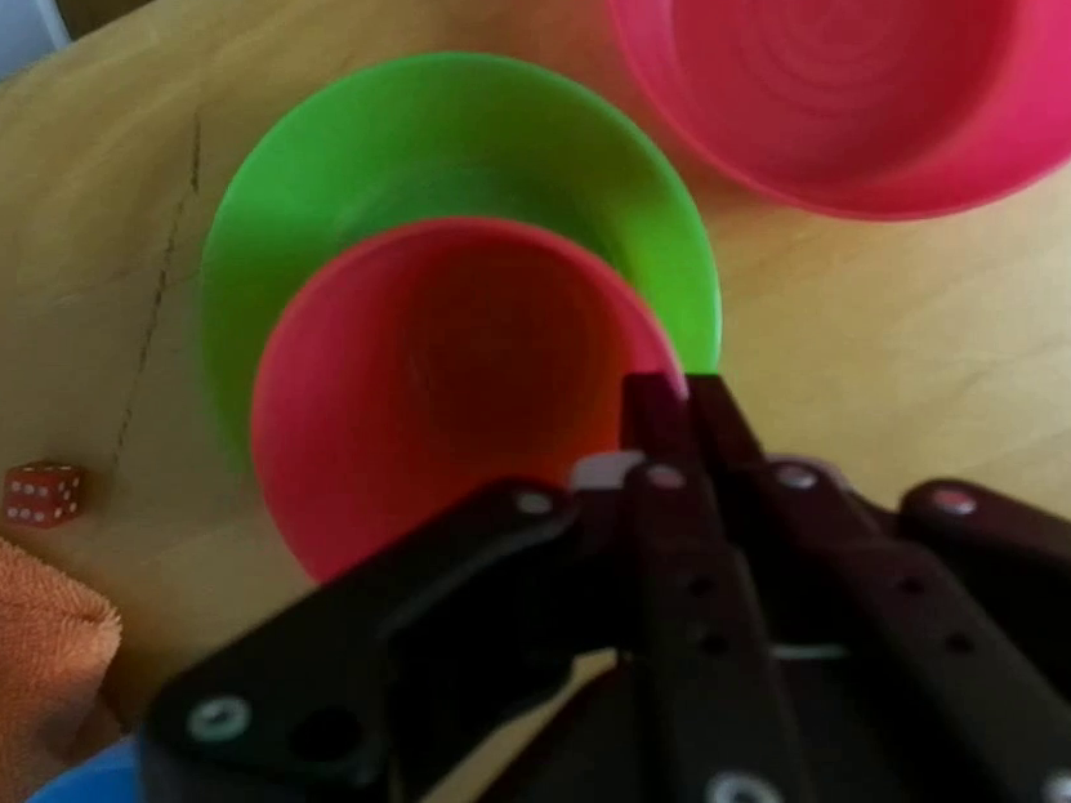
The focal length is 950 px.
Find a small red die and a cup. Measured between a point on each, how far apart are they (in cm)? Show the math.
Small red die: at (41, 485), depth ~ 26.2 cm
Cup: at (459, 340), depth ~ 23.5 cm
Gap across the image ~ 12.3 cm
Depth gap = 26.2 - 23.5 = 2.7 cm
Straight-line distance = sqrt(gap across the image**2 + depth gap**2) = sqrt(12.3**2 + 2.7**2) = 12.6 cm
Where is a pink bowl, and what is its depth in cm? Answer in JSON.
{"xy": [895, 34], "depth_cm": 24.0}
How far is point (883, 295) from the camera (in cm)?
24.5
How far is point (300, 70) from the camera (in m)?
0.262
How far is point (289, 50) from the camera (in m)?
0.262
